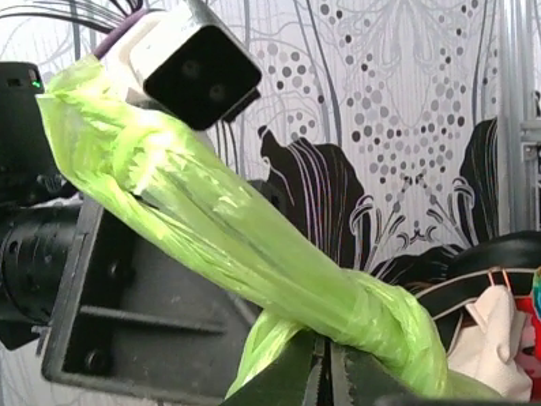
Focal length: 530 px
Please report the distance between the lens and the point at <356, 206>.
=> ~76.2 cm
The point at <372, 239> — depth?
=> ~77.7 cm
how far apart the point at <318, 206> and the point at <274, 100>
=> ~15.4 cm
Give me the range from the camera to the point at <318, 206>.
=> ~74.2 cm
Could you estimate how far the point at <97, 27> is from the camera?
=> ~62.4 cm
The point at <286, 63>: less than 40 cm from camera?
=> no
